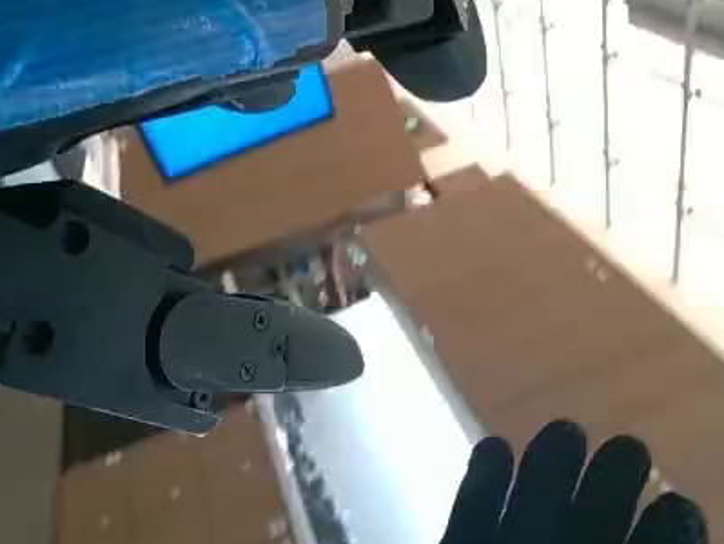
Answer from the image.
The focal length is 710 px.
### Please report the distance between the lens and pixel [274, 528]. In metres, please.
2.40 metres

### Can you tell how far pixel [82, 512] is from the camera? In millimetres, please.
2560 millimetres

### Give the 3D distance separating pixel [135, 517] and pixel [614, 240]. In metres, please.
2.62 metres

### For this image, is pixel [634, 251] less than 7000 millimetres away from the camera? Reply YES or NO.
YES

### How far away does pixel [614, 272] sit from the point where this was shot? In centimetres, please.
302 centimetres

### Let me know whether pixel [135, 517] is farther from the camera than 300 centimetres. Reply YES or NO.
NO

